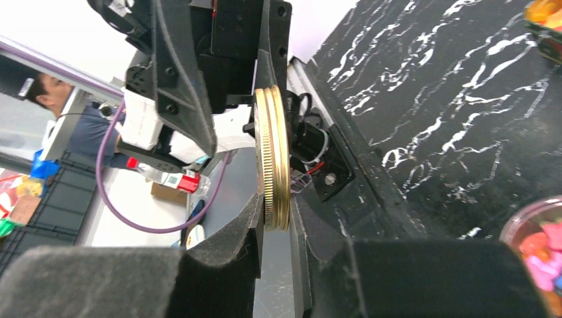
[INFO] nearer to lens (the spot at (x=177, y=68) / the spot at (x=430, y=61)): spot at (x=177, y=68)
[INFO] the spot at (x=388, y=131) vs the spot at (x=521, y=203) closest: spot at (x=521, y=203)
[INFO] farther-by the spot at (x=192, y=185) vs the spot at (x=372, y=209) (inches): 18
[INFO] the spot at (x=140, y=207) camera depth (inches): 99
